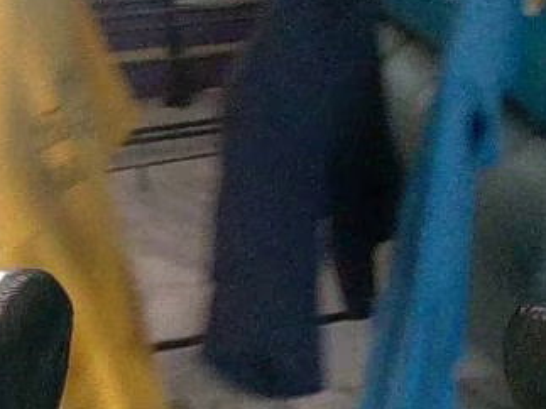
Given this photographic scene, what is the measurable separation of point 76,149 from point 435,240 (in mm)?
280

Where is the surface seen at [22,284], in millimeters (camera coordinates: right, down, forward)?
(-32, 10, 87)

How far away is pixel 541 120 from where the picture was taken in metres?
0.889

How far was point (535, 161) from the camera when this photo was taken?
0.875 meters

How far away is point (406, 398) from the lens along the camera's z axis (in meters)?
0.575

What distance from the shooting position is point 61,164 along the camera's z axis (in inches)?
20.14

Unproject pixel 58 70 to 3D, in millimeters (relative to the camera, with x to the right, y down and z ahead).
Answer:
(-155, -96, 505)

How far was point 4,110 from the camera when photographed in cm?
45.8

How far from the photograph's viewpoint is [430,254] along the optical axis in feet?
1.720

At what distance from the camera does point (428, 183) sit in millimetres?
520

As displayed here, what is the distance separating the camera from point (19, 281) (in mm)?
87

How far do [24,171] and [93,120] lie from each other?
90mm

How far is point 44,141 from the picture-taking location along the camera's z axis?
49.4cm

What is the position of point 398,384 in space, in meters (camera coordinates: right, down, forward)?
(0.109, 0.156, 0.589)
